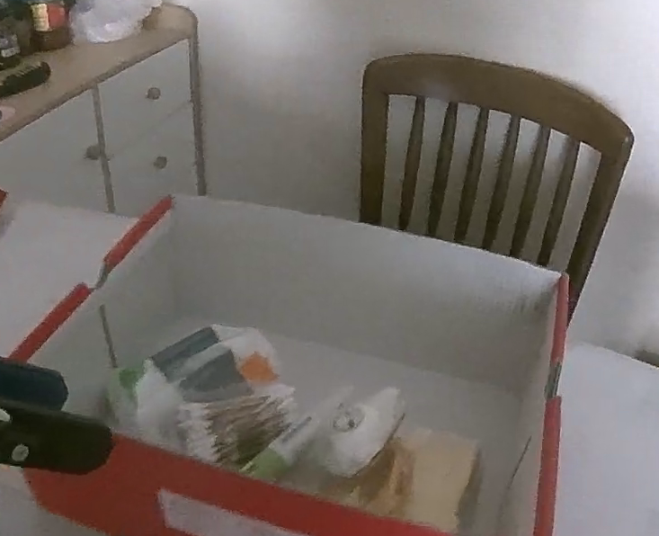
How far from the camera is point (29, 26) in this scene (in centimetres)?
105.2

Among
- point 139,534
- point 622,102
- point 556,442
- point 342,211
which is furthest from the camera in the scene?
point 342,211

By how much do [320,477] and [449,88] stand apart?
852mm

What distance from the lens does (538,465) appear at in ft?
0.95

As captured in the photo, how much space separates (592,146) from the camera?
0.98 m

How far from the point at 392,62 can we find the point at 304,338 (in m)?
0.71

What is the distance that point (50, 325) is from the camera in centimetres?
34.9

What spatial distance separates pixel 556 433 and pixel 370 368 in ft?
0.65

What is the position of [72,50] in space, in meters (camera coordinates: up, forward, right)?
(0.397, 1.075, -0.438)

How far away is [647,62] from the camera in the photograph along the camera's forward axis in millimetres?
962

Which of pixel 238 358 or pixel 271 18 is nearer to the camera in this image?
pixel 238 358

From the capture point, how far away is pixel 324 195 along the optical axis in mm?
1306

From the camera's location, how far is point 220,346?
409mm

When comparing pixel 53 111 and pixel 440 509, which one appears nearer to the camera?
pixel 440 509

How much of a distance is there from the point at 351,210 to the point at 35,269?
80.1 cm

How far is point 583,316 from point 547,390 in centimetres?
98.2

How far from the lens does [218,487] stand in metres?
0.28

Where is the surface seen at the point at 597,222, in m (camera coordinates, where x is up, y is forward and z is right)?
(0.086, 1.024, 0.430)

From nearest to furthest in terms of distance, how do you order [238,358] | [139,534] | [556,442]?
1. [556,442]
2. [139,534]
3. [238,358]

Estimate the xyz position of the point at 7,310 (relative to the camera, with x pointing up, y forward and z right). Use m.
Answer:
(-0.028, 0.524, -0.273)

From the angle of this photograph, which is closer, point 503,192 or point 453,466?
point 453,466

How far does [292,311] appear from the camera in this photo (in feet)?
1.60

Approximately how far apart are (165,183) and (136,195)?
10.5 centimetres
